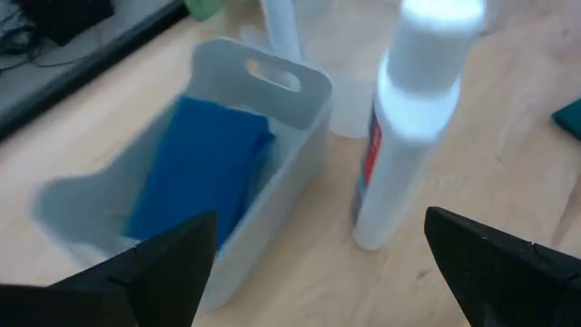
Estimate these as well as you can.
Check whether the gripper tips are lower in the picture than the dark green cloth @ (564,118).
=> Yes.
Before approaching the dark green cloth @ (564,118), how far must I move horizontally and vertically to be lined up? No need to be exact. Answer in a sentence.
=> The gripper is lined up with the dark green cloth @ (564,118) once it moves 25 cm to the right and 0 cm up.
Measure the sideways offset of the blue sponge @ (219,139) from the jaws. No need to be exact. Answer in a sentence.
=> Measured sideways from the fingers, the position of the blue sponge @ (219,139) is 7 cm to the left.
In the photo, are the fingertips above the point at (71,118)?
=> No.
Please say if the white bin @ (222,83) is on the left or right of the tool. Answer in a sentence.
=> In the photo, the white bin @ (222,83) is found to the left of the gripper.
